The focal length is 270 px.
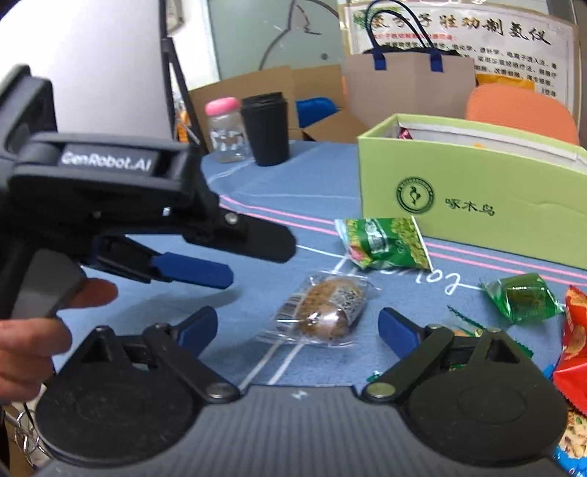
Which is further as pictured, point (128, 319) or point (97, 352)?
point (128, 319)

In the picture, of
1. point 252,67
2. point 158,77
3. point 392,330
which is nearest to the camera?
point 392,330

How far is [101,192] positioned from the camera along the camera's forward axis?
0.224ft

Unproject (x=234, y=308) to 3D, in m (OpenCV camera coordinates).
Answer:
(-0.051, 0.047, 0.198)

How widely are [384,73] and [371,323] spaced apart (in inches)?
31.70

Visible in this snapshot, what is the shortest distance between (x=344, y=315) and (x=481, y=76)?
1.034 meters

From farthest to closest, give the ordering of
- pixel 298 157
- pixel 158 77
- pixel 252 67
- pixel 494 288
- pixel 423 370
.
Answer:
pixel 252 67 → pixel 158 77 → pixel 298 157 → pixel 494 288 → pixel 423 370

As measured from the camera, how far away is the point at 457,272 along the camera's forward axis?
19.3 centimetres

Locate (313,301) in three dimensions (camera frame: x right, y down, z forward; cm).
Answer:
(0.7, 3.3, 16.2)

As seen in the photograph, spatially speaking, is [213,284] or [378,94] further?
[378,94]

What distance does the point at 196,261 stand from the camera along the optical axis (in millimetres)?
181

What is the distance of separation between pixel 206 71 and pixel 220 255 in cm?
166.4

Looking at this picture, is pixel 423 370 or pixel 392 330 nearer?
pixel 423 370

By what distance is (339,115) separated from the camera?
2.447 ft

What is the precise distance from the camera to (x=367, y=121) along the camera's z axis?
2.618ft

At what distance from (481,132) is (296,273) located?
11.49 inches

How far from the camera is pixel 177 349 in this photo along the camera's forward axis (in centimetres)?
7.1

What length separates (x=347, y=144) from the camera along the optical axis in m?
0.516

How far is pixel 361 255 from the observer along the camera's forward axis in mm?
208

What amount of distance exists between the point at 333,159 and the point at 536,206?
342 mm

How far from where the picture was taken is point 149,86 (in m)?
0.594

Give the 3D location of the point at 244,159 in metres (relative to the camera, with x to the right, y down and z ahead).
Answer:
(-0.118, -0.176, 0.528)

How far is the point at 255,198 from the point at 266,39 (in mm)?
1220
